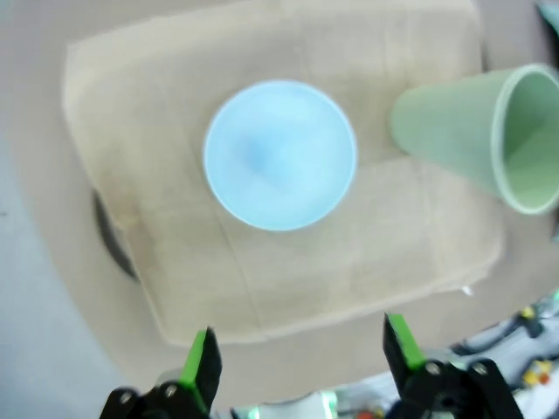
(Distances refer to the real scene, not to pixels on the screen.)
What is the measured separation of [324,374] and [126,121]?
1.314 feet

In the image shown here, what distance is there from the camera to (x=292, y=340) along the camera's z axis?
14.67 inches

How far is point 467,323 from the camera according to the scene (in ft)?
1.41

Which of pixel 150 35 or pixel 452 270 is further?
pixel 452 270

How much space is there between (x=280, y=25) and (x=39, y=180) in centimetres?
26.9

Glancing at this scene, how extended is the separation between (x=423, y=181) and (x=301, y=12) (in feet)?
0.69

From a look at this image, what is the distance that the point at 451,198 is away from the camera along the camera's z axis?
1.061 feet

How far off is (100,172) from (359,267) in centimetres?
28.1

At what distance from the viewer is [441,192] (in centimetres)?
32.0

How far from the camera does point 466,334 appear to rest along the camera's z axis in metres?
0.44

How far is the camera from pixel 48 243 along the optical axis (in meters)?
0.27

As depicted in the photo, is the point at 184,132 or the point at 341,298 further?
the point at 341,298

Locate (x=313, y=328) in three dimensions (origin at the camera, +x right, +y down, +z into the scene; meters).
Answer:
(0.048, 0.137, 0.369)

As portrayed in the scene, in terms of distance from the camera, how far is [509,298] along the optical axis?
0.43 metres

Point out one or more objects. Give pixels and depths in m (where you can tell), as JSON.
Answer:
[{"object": "pale blue bowl", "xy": [279, 154], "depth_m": 0.263}, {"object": "light green cup", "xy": [485, 134]}]

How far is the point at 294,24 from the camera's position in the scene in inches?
9.63

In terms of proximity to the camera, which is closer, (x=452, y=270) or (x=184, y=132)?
(x=184, y=132)

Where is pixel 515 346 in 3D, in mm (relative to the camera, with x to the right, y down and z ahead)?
(710, 380, 675)
